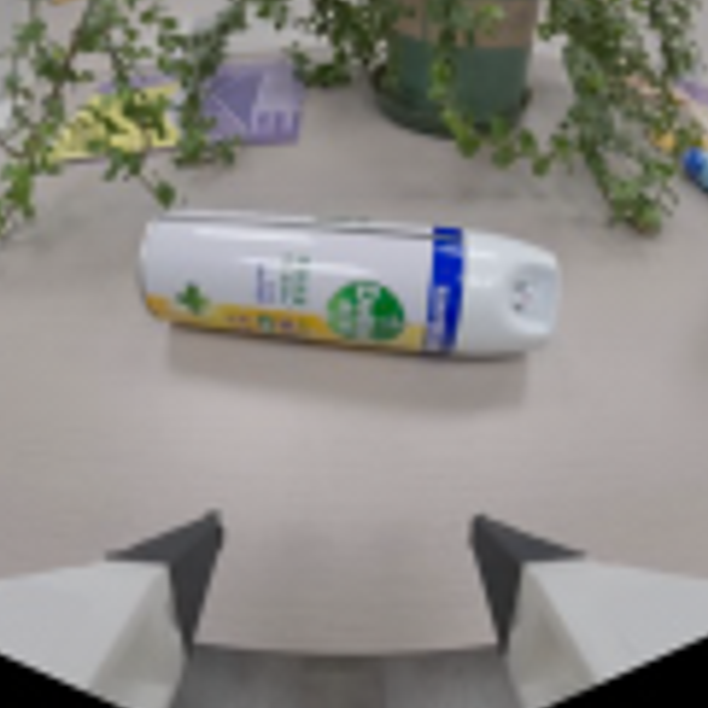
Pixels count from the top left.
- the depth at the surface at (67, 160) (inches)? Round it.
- 16 in
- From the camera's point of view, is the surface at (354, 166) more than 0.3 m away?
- yes
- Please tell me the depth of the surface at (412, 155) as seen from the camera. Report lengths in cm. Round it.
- 39 cm
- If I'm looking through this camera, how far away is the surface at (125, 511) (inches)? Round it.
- 9 in
